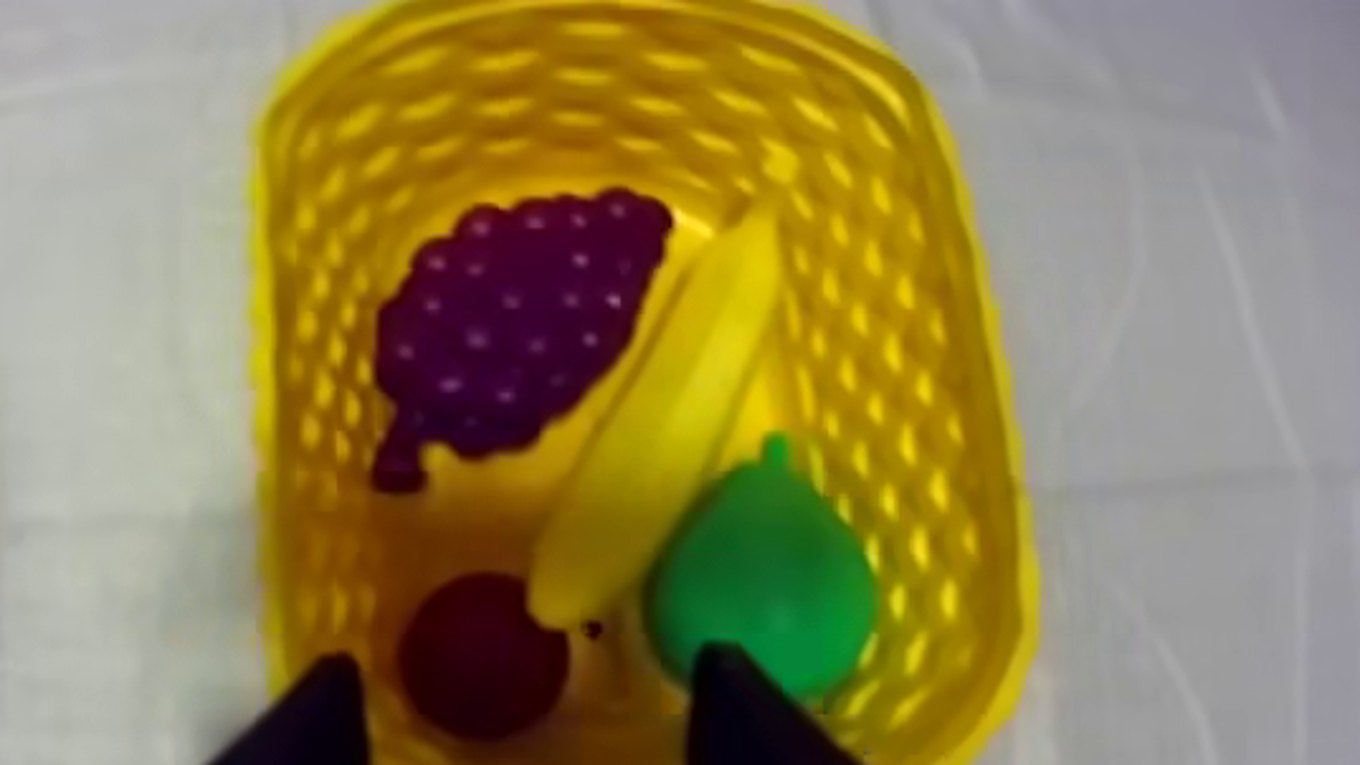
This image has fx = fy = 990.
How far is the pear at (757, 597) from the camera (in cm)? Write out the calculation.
Physical size ≈ 6.6 cm
Edge pixels: (691, 508), (830, 695)
Apparent size = √((830 − 691)² + (695 − 508)²) = 233 px
Depth = focal length × physical size ÷ apparent size = 990 × 6.6 ÷ 233 = 28.0 cm
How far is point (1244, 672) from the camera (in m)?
0.330
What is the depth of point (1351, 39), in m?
0.412
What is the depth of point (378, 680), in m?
0.258
